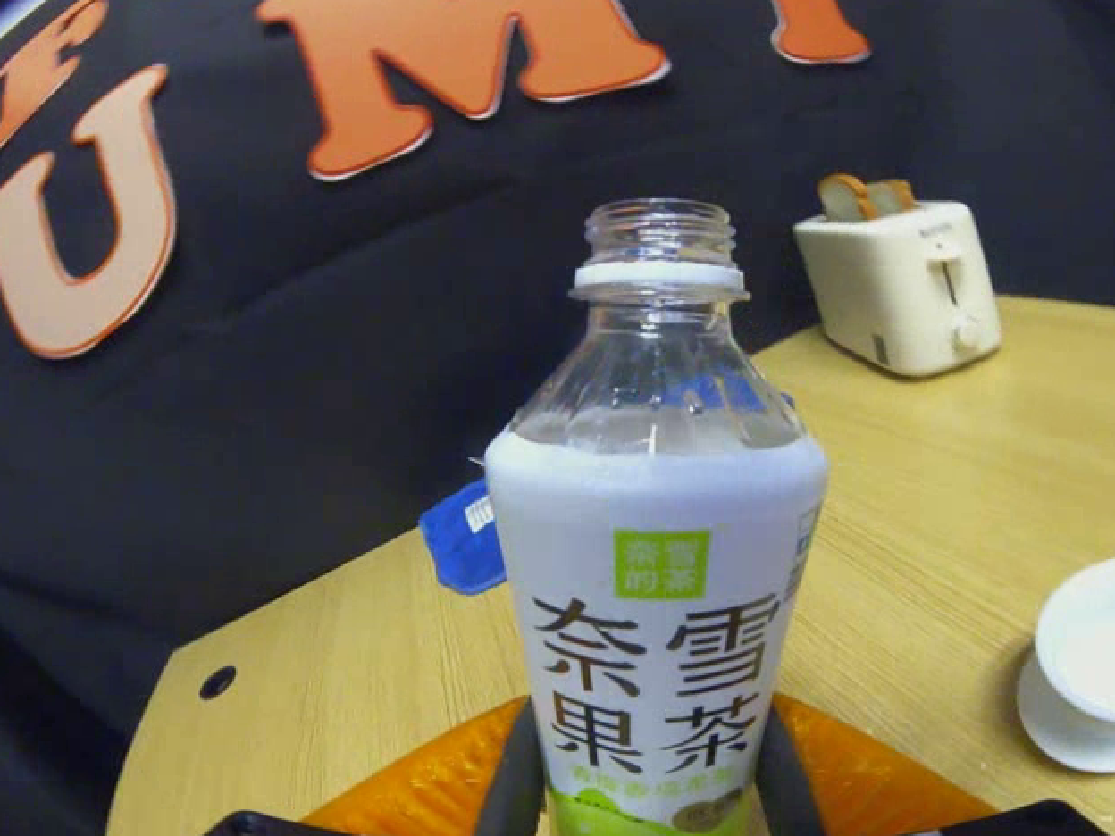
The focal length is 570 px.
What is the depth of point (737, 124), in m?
0.372
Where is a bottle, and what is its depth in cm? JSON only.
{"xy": [658, 467], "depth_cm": 7.8}
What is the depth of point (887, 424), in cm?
29.7
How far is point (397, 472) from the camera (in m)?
0.395
